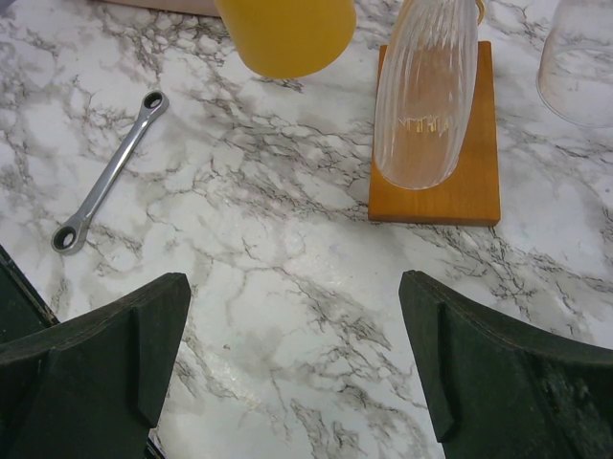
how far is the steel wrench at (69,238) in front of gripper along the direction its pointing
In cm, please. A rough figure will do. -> around 19 cm
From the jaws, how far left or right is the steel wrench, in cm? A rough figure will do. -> left: 27 cm
